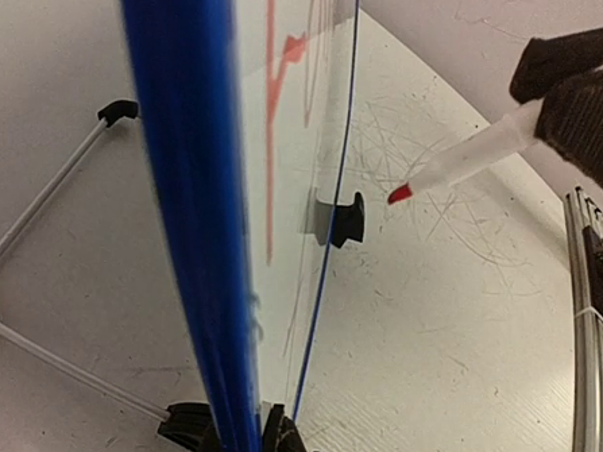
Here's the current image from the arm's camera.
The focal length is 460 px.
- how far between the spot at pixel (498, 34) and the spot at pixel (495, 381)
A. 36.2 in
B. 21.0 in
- B. 21.0 in
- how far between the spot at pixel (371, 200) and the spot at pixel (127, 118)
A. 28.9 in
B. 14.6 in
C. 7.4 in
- C. 7.4 in
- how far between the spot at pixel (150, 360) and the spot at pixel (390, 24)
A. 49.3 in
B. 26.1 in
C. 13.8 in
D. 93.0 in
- B. 26.1 in
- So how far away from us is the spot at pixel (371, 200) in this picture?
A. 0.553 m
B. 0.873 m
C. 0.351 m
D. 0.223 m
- C. 0.351 m
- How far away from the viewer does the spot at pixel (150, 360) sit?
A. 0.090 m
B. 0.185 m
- B. 0.185 m
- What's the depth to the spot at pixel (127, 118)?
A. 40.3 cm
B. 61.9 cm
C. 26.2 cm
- C. 26.2 cm
